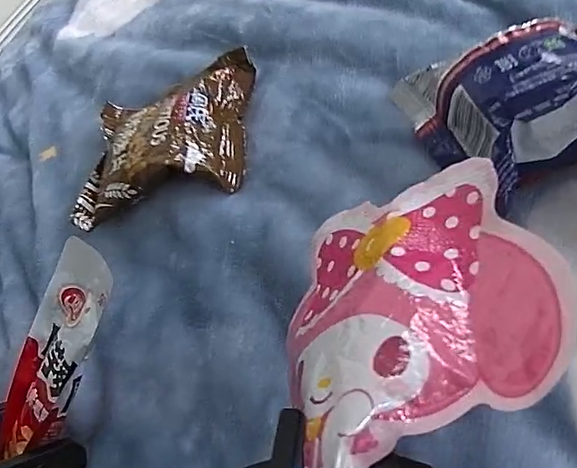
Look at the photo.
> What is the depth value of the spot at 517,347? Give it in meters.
0.096 m
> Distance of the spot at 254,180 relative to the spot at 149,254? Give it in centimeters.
5.8 cm
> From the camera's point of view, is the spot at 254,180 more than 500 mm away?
no
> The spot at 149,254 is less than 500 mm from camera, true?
yes
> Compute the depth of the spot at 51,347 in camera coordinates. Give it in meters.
0.183 m
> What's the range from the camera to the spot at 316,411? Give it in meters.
0.100 m
